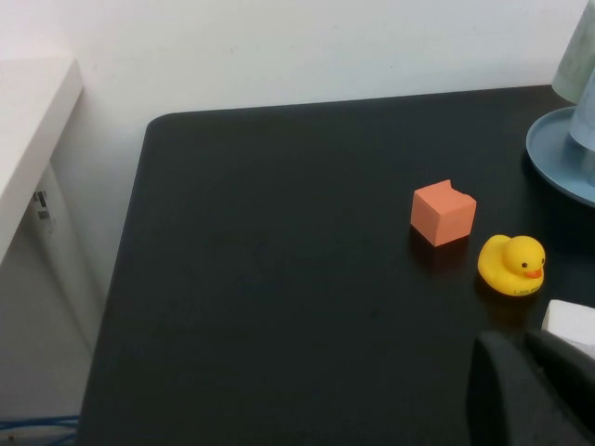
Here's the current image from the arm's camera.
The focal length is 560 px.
the yellow rubber duck at (510, 265) distance to camera: 45.2 cm.
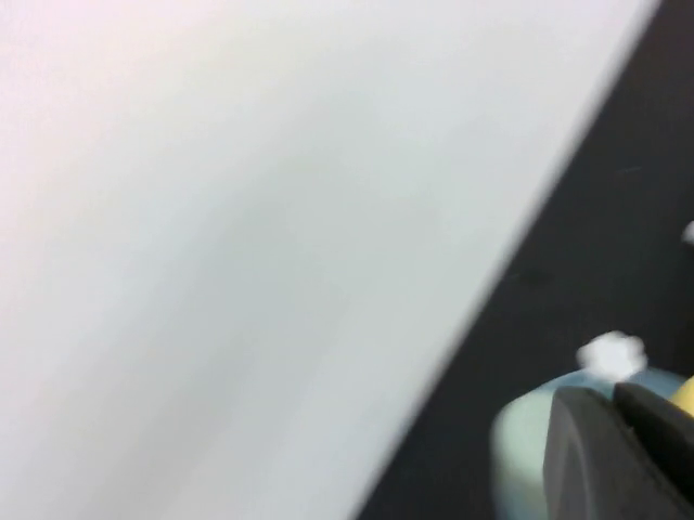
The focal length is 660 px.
the point at (111, 189) distance to camera: 33.2 cm.
